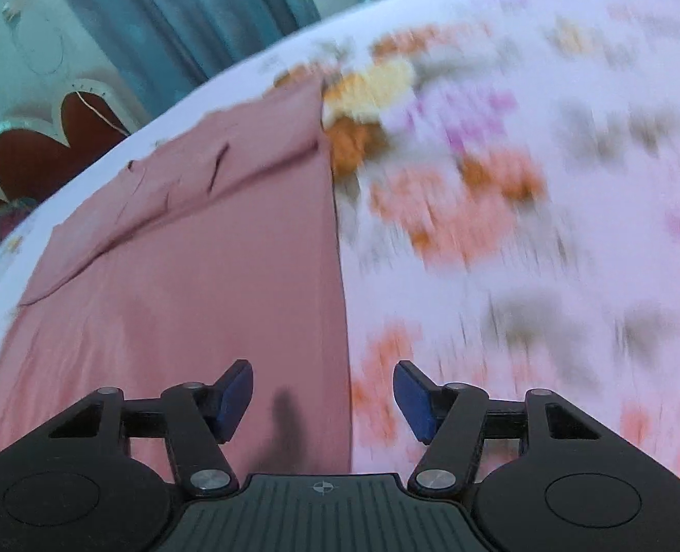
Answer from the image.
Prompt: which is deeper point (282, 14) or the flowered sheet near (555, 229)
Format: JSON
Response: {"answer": "point (282, 14)"}

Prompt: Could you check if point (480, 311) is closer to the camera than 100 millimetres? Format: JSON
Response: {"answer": false}

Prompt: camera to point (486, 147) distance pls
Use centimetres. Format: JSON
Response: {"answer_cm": 25.4}

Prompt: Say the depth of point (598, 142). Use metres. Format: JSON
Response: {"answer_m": 0.213}

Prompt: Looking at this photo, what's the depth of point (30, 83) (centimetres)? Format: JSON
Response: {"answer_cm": 122.6}

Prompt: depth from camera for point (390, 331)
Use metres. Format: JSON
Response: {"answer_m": 0.195}

